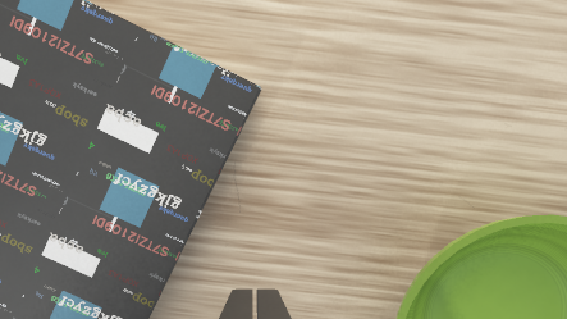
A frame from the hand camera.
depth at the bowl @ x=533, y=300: 7.8 in
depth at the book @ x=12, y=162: 6.1 in
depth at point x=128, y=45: 5.9 in
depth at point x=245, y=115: 6.2 in
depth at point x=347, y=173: 7.3 in
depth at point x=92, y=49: 5.9 in
